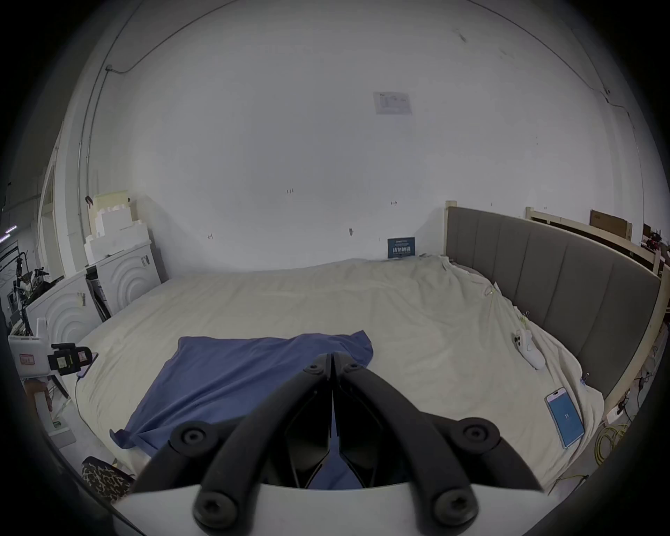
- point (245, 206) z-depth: 44.8 in
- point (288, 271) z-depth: 45.0 in
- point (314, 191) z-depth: 43.4 in
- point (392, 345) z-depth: 19.0 in
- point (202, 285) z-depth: 40.2 in
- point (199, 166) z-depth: 41.0 in
